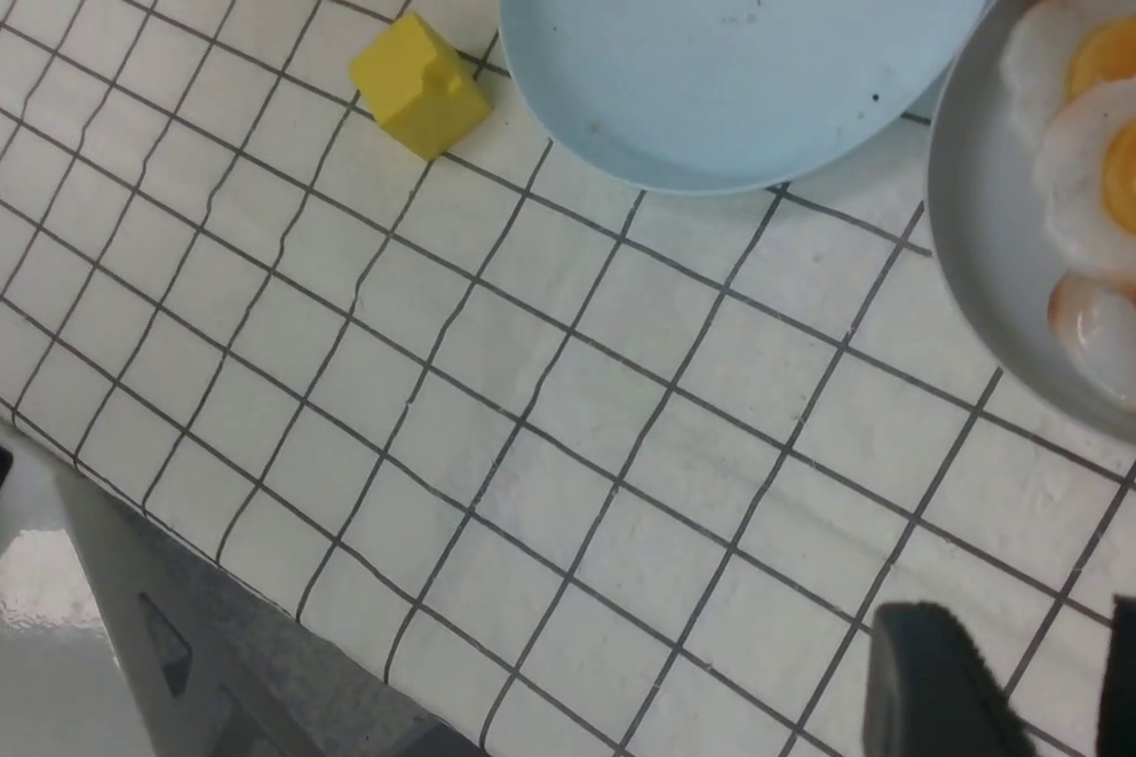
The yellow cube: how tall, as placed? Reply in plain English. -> I'd say 3.3 cm.
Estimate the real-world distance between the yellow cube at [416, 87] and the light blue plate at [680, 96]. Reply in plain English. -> I'd say 10.1 cm.
